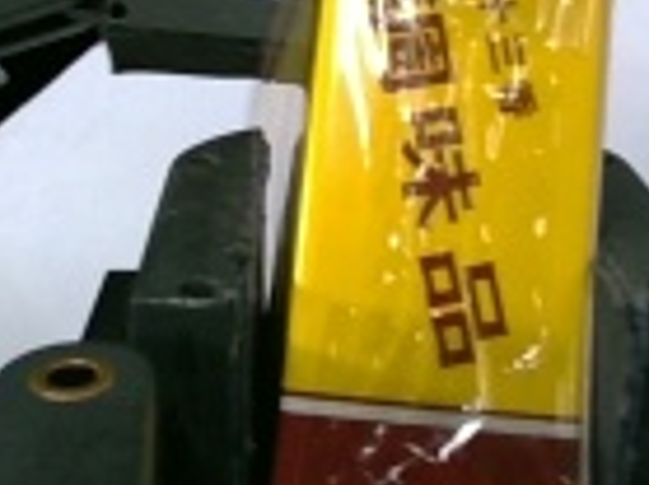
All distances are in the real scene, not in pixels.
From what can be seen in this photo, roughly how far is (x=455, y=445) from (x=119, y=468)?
2.8 cm

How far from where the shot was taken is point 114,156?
448 mm

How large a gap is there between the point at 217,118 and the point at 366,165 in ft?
1.177

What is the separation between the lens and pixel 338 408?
3.11 inches

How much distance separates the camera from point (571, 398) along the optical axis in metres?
0.080

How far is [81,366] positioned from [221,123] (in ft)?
1.183

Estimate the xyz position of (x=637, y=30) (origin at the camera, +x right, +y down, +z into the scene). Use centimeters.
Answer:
(10.9, -7.5, 35.1)

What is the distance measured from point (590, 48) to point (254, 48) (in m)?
0.088

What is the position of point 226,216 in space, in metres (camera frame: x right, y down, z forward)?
(-0.009, -0.002, 0.089)

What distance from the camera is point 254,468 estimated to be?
8.3 centimetres

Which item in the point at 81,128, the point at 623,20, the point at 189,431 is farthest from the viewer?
the point at 81,128

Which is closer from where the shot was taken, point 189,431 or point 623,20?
point 189,431

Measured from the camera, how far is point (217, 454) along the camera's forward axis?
0.078 m

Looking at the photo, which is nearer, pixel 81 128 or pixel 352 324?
pixel 352 324

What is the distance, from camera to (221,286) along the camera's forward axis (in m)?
0.077

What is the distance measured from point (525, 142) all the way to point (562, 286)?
0.038 feet

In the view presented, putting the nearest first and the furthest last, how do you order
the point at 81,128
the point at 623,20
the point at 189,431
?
the point at 189,431
the point at 623,20
the point at 81,128

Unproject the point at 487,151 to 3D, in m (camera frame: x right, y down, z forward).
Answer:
(0.013, -0.007, 0.080)

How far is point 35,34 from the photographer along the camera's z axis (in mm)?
167

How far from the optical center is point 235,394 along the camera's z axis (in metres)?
0.077

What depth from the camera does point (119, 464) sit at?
6.2 cm
